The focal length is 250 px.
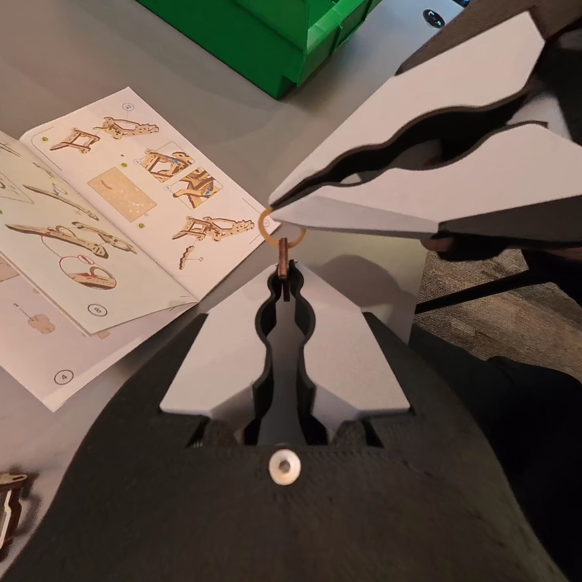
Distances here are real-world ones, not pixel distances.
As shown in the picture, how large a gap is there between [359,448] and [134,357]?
0.484 feet

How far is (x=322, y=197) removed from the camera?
0.10 m

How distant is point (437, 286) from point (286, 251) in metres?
1.17

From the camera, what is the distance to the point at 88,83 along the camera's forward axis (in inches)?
7.59

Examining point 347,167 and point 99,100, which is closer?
point 347,167

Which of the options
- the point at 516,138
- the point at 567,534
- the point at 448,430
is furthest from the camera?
the point at 567,534

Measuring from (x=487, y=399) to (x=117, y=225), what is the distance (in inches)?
13.20

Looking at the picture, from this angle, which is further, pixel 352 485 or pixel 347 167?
pixel 347 167

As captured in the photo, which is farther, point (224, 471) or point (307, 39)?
point (307, 39)

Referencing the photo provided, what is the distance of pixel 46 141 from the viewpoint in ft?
0.56

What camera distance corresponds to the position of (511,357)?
1.10 meters

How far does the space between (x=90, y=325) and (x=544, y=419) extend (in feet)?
1.03

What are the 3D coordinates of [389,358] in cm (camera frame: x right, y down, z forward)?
(2.9, 2.0, 7.7)

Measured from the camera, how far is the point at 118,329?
0.13 metres

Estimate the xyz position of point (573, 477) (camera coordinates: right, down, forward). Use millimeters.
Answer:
(177, 117, 164)

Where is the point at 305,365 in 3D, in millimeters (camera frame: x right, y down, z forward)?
(4, 22, 75)

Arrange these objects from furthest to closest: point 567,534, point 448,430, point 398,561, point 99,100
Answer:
point 99,100, point 567,534, point 448,430, point 398,561

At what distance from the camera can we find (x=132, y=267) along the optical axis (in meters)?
0.14

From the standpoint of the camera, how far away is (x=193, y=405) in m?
0.06

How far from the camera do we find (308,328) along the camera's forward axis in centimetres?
10.0

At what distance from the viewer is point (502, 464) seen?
0.640 ft

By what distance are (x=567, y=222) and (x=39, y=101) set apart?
304 mm

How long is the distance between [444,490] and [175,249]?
179 mm
